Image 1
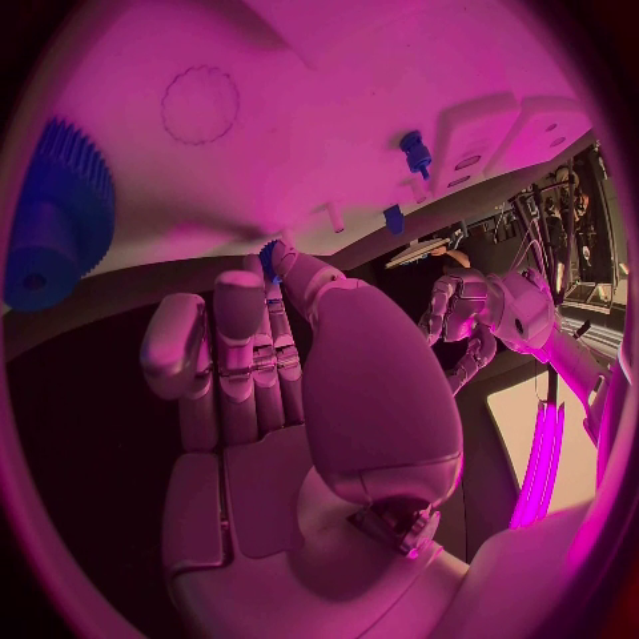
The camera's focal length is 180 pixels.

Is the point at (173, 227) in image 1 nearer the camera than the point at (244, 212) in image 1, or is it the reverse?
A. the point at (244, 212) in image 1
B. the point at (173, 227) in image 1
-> B
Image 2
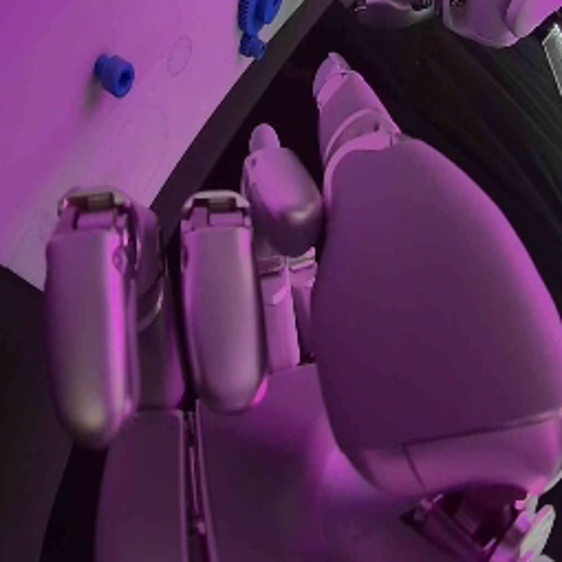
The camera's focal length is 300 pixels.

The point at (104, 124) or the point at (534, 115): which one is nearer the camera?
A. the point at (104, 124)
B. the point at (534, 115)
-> A
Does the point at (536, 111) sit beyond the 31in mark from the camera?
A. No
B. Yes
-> B
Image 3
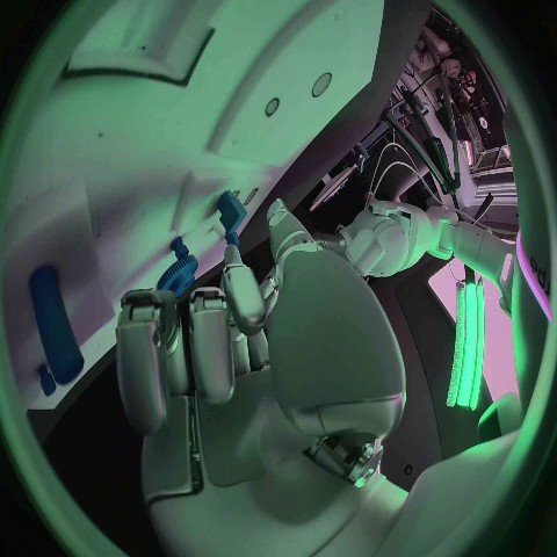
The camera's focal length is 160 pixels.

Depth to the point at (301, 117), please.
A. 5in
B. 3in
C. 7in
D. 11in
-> A
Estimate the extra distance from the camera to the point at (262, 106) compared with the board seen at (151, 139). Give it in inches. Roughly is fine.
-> 1in
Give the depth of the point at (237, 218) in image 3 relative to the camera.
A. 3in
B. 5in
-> B
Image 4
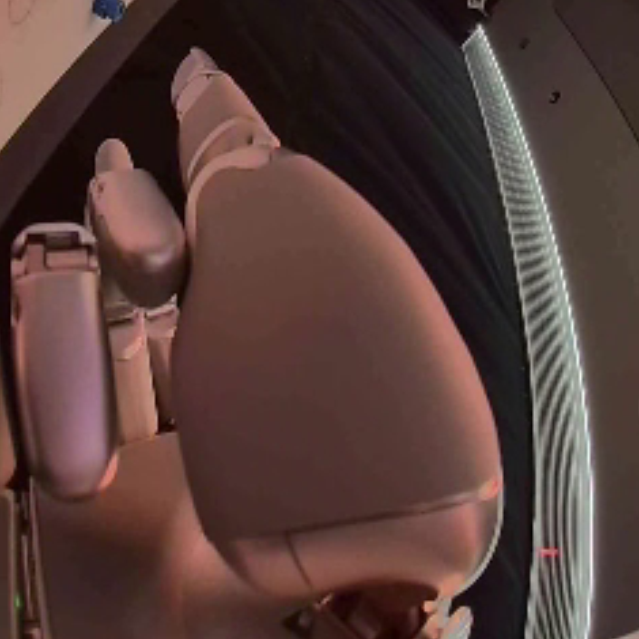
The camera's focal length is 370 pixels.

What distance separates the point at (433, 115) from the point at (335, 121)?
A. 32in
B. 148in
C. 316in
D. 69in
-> A
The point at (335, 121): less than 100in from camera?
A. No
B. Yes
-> B
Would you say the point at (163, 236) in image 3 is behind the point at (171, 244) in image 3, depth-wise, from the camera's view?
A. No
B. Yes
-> A
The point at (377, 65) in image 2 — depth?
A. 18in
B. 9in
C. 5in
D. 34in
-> D
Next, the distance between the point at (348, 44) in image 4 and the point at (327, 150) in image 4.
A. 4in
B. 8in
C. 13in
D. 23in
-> D
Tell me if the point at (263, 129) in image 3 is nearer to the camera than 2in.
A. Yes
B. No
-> B
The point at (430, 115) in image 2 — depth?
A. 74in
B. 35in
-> B
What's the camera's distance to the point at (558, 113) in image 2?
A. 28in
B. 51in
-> B
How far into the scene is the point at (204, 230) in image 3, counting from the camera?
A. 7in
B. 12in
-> A
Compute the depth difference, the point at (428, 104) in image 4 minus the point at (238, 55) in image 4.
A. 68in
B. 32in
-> B
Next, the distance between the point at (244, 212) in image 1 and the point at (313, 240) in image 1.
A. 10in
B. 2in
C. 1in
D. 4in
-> D
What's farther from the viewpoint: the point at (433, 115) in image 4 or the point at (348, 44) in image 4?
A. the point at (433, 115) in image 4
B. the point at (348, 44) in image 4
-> A
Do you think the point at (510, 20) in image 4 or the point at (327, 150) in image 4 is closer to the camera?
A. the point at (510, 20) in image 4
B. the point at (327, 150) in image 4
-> B
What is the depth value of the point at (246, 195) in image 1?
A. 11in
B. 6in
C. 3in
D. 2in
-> C
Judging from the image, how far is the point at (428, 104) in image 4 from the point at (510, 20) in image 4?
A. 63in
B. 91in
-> A
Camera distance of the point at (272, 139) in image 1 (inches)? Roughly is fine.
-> 2in
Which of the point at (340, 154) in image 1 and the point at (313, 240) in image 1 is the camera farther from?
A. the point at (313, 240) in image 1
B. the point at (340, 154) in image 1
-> A
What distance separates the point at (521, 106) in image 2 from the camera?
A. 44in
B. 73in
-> A
